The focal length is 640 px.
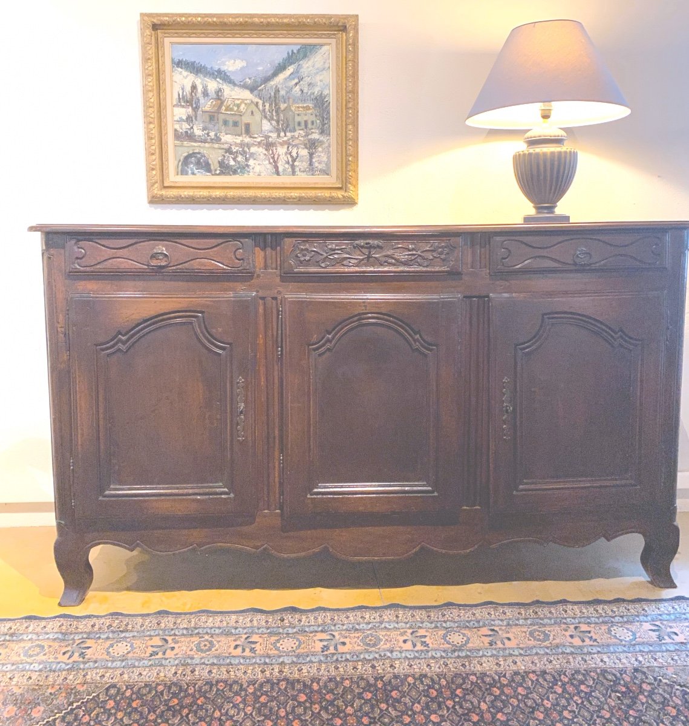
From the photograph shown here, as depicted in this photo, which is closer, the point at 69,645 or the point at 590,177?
the point at 69,645

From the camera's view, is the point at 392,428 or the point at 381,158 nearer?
the point at 392,428

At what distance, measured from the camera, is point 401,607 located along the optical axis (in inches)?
64.6

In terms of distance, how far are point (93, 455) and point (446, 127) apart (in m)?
1.47

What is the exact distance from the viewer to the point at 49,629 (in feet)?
5.02

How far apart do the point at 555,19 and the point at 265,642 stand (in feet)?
6.22

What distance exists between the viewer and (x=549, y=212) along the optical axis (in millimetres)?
1825

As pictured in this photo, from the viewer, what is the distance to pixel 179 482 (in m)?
1.61

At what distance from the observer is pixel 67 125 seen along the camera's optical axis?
2.02 metres

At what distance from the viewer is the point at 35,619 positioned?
1.58 m

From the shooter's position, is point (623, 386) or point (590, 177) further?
point (590, 177)

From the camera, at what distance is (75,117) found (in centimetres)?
202

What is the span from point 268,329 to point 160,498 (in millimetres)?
506

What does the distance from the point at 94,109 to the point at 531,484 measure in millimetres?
1732

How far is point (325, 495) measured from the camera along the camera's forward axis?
63.6 inches

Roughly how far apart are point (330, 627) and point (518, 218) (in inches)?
56.1

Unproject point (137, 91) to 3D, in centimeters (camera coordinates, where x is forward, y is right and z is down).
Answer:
(201, -65, -85)

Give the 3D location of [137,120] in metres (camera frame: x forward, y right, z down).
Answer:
(2.02, -0.66, -0.77)

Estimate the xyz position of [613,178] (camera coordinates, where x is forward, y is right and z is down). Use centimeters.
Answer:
(213, 90, -62)

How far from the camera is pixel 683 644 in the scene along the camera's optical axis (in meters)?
1.46

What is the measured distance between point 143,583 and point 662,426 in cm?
147
